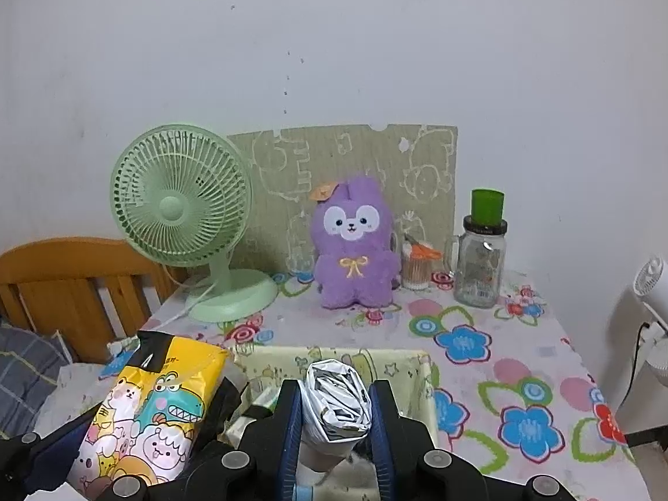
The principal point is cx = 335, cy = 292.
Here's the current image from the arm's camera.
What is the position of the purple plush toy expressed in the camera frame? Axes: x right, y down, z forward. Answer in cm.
(3.0, -8.4, 55.3)

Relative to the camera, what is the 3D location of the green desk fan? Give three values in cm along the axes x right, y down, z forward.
(-20.0, -11.8, 43.6)

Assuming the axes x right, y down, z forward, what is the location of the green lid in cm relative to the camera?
(22.6, -13.8, 48.3)

